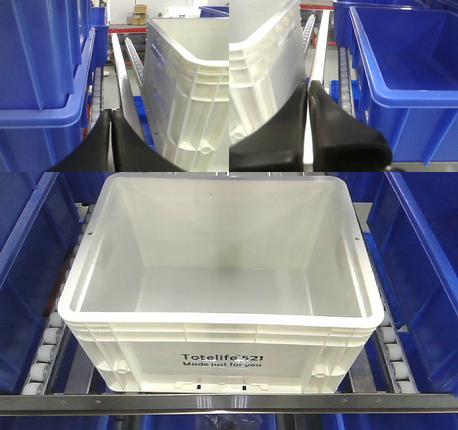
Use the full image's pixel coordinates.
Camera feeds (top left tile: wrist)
The blue bin at pixel (42,71) is located 0.109 m from the end effector's fingertips.
